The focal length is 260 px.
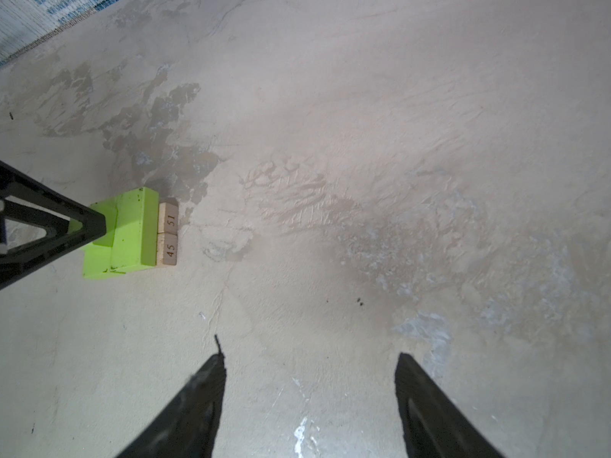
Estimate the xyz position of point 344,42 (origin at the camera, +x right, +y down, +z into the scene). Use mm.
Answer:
(33, -149, 218)

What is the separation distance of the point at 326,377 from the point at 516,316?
0.381ft

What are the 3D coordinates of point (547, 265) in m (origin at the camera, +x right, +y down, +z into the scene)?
(0.137, 0.019, 0.144)

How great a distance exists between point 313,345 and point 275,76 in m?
0.213

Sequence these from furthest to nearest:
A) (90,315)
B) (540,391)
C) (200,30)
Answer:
(200,30) > (90,315) > (540,391)

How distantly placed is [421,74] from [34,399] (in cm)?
41.9

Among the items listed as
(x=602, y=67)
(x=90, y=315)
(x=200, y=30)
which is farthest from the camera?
(x=200, y=30)

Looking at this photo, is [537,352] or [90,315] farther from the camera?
[90,315]

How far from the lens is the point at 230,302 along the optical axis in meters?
0.199

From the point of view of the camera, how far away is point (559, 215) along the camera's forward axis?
147 millimetres

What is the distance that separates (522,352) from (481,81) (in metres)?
0.164

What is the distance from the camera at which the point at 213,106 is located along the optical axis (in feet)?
0.816

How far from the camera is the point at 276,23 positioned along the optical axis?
247 mm

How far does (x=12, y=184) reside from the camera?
0.474 ft

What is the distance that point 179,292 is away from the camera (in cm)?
21.5

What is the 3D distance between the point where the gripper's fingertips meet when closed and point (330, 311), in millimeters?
82

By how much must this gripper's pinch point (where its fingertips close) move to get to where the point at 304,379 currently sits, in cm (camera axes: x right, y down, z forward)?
(-0.1, 4.3, 7.6)

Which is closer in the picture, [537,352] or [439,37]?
[537,352]

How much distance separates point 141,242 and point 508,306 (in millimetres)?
249

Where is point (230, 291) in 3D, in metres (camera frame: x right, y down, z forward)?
(-0.057, 0.045, 0.201)

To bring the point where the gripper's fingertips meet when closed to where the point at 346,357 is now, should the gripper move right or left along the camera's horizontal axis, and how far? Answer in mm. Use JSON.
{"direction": "right", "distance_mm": 26}

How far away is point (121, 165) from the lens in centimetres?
27.0

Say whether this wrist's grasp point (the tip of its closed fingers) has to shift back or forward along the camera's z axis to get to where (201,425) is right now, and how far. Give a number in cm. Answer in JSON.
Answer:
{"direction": "back", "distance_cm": 1.7}

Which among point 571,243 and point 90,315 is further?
point 90,315

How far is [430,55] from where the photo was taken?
0.629 ft

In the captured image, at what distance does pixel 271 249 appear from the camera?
198 millimetres

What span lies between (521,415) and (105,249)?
294mm
